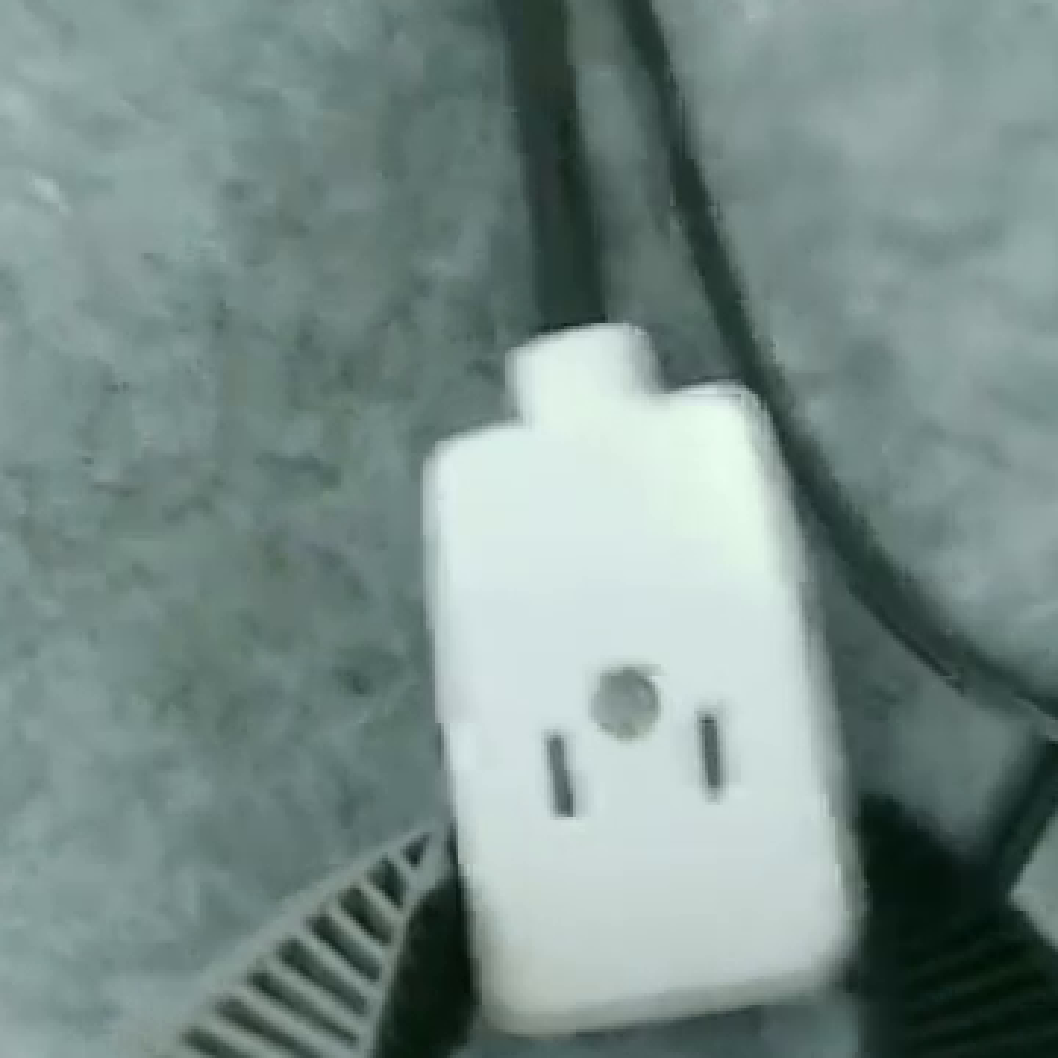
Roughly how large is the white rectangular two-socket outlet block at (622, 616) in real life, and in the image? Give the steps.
Actual size ~ 5.3 cm
Edge pixels: (581, 329), (680, 1015)
Apparent size = sqrt((680 - 581)**2 + (1015 - 329)**2) = 693 px
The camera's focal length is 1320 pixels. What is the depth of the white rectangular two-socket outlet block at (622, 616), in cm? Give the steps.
Distance = focal length * actual size / apparent size = 1320 * 5.3 / 693 = 10.1 cm
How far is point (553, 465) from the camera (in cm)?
10.1
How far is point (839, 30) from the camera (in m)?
0.124
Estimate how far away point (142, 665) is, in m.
0.125
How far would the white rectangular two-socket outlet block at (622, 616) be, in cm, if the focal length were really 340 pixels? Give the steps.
Distance = focal length * actual size / apparent size = 340 * 5.3 / 693 = 2.6 cm
